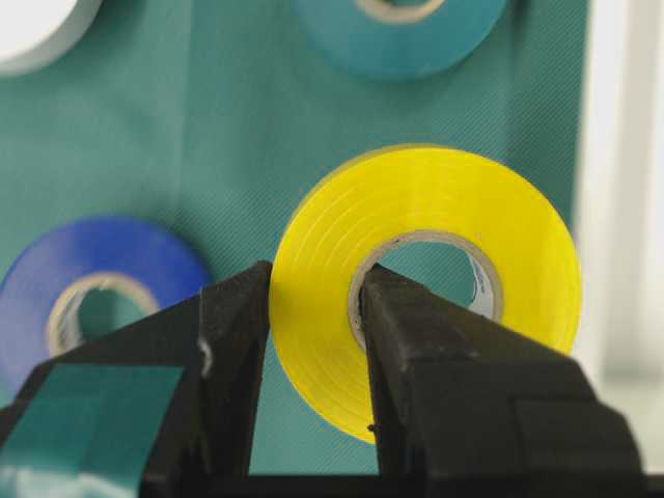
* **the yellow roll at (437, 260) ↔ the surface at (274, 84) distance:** 8 centimeters
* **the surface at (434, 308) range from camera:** 12 centimeters
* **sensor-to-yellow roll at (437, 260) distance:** 24 centimeters
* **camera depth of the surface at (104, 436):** 8 centimeters
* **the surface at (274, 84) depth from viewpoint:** 24 centimeters
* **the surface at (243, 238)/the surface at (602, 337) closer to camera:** the surface at (602, 337)
